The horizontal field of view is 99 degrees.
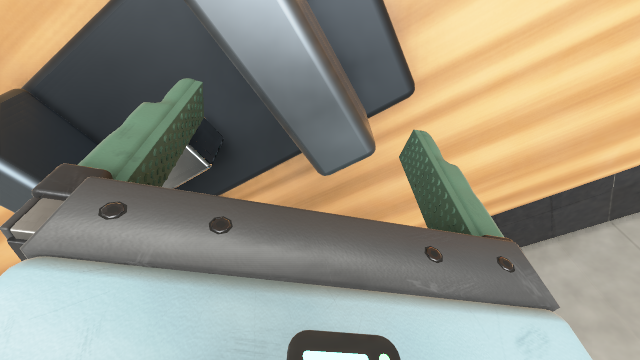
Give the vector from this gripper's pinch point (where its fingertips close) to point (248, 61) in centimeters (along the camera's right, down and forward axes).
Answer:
(-3.6, -3.7, 0.8)

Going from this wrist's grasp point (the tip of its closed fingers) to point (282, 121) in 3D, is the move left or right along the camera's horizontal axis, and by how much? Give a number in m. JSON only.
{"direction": "left", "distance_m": 0.020}

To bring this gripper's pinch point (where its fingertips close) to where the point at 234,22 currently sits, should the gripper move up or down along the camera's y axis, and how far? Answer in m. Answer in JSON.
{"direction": "up", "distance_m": 0.052}

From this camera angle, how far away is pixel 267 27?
147 millimetres

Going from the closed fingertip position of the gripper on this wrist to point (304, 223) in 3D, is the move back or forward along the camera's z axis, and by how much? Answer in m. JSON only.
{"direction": "back", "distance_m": 0.085}

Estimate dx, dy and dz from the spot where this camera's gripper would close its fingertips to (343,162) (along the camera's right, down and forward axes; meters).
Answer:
(0.022, 0.018, 0.055)

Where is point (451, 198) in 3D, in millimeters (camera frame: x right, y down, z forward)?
(53, 7, 112)

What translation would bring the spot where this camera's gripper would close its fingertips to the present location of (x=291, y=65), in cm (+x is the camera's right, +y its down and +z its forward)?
(-1.2, -3.5, 1.0)

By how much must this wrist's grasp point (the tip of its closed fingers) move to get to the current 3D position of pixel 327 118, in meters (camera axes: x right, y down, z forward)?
(0.010, -0.010, 0.032)

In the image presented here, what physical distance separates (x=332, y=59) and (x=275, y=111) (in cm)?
5.0

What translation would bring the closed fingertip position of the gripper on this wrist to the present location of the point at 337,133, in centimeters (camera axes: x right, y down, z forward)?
(1.7, -0.1, 3.9)

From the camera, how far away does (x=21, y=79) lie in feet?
0.82

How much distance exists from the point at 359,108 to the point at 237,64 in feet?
0.29

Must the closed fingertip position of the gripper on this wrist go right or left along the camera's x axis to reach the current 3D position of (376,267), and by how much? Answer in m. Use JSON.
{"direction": "right", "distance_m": 0.017}

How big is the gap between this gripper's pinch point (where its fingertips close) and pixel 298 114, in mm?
33

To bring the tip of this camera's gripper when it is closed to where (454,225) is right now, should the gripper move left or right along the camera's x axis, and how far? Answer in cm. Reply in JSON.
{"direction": "right", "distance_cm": 5.7}

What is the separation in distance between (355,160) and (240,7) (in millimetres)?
118

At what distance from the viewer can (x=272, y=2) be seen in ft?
0.46

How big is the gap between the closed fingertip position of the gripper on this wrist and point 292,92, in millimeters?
33

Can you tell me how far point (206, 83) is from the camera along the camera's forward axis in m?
0.23
